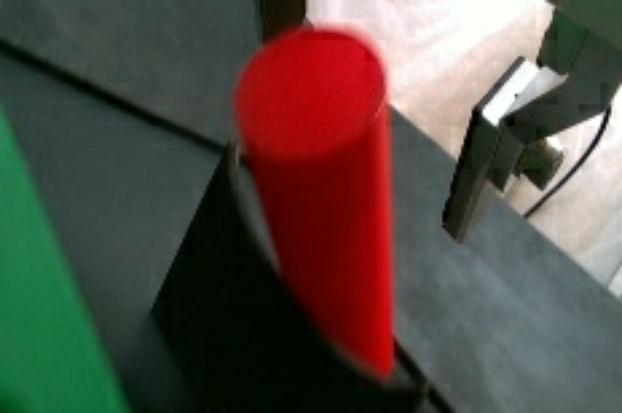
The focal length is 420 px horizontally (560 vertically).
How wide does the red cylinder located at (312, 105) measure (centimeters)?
4.3 cm
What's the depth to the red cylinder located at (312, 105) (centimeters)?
12.7 cm
